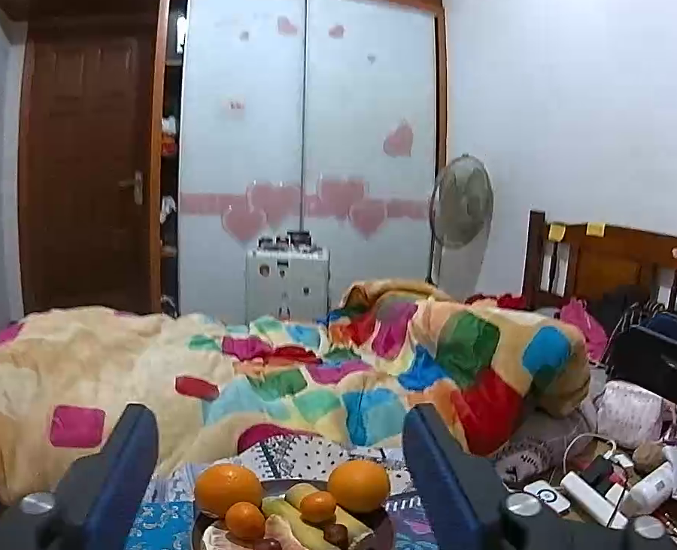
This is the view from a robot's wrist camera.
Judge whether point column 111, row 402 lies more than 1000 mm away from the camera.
no
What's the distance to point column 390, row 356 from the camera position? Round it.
Depth: 109 cm.
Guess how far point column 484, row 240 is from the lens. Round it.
The camera is 218 cm from point column 484, row 240.
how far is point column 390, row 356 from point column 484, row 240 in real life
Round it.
130 cm
